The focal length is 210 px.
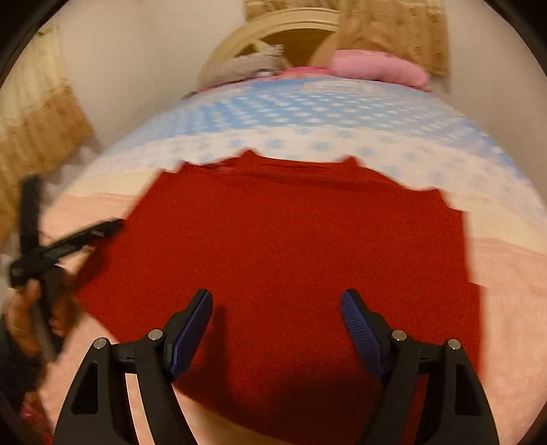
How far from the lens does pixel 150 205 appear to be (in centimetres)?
23.7

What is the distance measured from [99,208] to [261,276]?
38.0cm

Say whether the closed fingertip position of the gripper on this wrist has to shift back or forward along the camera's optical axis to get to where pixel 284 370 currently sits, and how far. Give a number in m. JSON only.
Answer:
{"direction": "back", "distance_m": 0.022}

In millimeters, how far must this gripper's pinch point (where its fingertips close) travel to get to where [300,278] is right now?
29

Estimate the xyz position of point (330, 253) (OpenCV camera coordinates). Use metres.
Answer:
(0.043, 0.014, 0.163)

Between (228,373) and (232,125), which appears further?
(232,125)

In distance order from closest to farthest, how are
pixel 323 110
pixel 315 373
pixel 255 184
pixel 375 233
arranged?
pixel 315 373 → pixel 375 233 → pixel 255 184 → pixel 323 110

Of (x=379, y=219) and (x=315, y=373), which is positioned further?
(x=379, y=219)

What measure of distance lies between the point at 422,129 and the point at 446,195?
0.785 ft

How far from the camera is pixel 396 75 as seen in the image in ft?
2.233

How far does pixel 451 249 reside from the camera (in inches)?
5.38

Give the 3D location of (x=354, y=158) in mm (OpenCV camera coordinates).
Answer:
(98, -96, 238)

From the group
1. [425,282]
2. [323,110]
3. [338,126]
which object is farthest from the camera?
[323,110]

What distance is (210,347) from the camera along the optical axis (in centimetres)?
12.2

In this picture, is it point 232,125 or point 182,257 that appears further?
point 232,125

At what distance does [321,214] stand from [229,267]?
9.6 cm

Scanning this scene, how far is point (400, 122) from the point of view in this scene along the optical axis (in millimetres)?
345

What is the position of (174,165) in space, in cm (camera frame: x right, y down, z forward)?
(-18.1, -12.5, 33.4)

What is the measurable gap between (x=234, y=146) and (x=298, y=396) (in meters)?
0.351

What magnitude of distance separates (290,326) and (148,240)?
0.171 metres

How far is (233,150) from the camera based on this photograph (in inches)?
12.65

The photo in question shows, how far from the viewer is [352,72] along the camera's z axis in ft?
2.462

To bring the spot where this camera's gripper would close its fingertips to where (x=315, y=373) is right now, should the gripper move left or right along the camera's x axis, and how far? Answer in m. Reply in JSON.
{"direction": "right", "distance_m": 0.022}

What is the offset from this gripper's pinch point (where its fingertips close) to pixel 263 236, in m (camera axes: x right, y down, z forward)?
(-0.012, -0.036, 0.055)

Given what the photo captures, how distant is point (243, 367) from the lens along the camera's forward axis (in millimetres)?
110

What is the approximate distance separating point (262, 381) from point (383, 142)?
13.48 inches

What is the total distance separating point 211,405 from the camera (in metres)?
0.096
